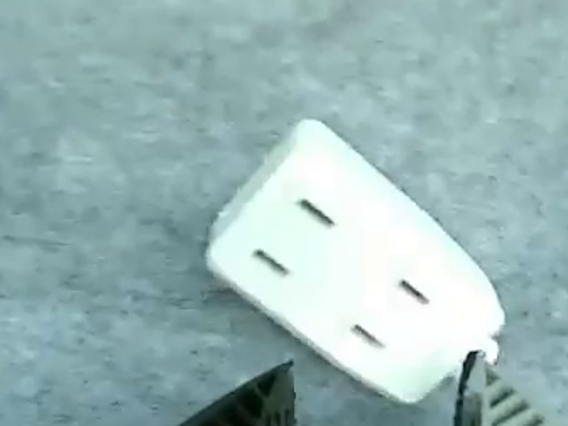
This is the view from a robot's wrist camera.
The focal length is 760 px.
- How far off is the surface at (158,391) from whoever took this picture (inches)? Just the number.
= 6.6
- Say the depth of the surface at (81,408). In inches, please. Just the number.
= 6.7
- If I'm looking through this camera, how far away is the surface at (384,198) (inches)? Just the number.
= 5.5
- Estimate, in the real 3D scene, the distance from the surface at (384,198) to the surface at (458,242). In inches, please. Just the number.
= 0.9
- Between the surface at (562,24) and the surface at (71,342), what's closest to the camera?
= surface at (562,24)
